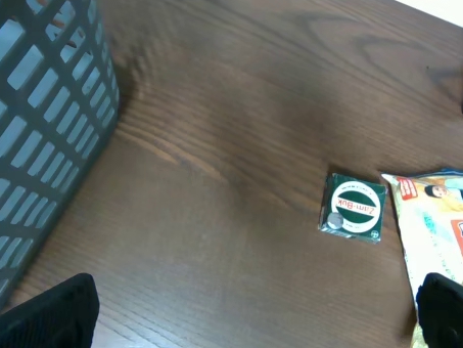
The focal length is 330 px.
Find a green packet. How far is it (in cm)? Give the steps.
Position in the image: (353, 197)
Opposite edges: (323, 201), (381, 213)
Apparent size = sqrt((381 - 323)**2 + (213 - 201)**2) = 59 px
Physical size ~ 6.3 cm
Depth = focal length * physical size / apparent size = 330 * 6.3 / 59 = 35.2 cm
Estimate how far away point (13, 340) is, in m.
0.067
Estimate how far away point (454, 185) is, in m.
0.354
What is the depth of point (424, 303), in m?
0.087
